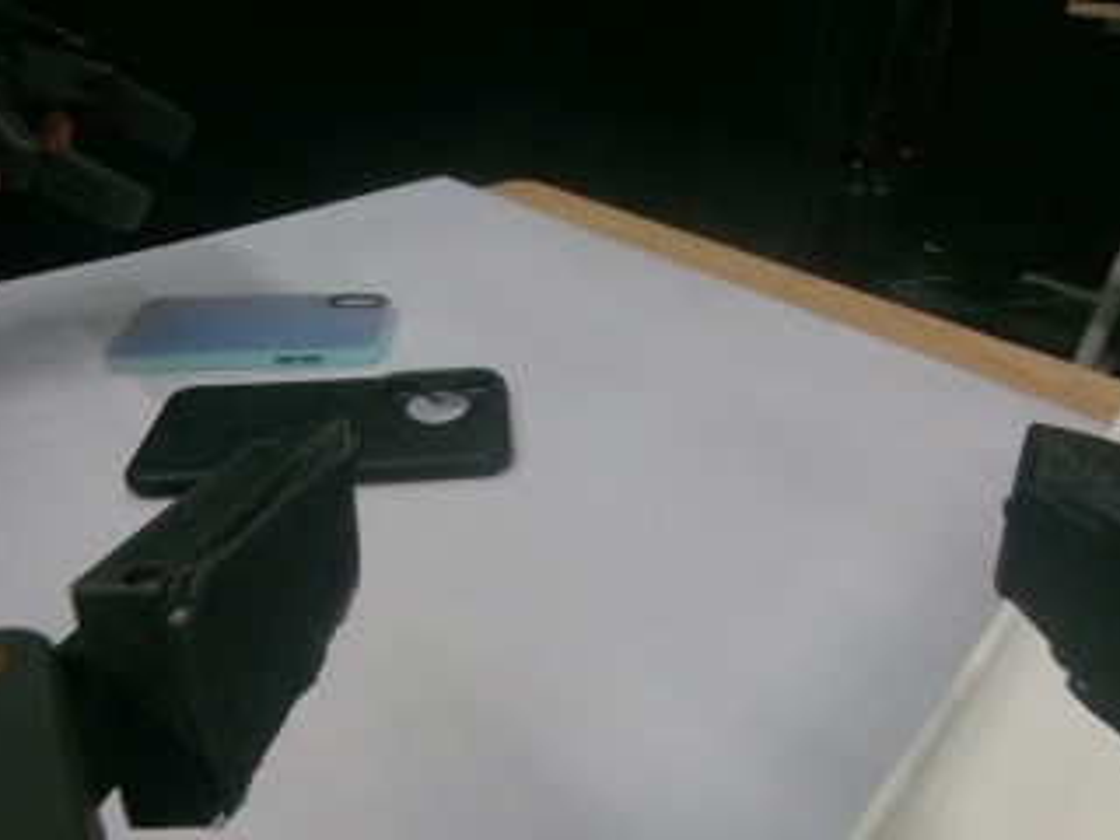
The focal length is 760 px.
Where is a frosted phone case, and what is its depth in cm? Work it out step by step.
Location: (211, 330)
Opposite edges: (124, 332), (390, 332)
Span in pixels = 390 - 124 = 266 px
Physical span ≈ 15.0 cm
Distance = focal length · physical span / span in pixels = 760 · 15.0 / 266 = 42.9 cm
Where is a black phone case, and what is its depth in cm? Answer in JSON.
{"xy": [428, 414], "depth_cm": 36.9}
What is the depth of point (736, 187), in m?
1.617
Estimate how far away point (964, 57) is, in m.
1.728
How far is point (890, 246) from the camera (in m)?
2.034
